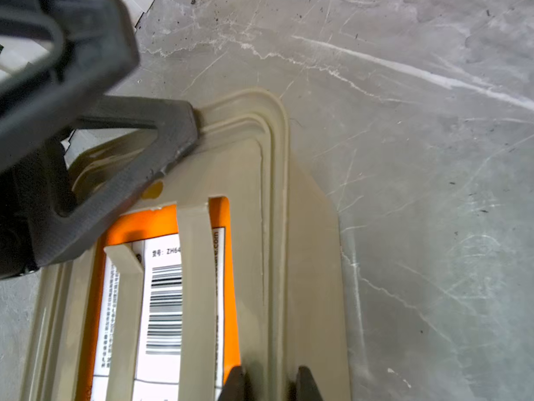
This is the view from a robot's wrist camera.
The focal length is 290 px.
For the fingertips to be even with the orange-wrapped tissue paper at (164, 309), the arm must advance 3.1 centimeters.
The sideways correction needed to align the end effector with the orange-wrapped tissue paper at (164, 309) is 4.3 centimeters to the left.
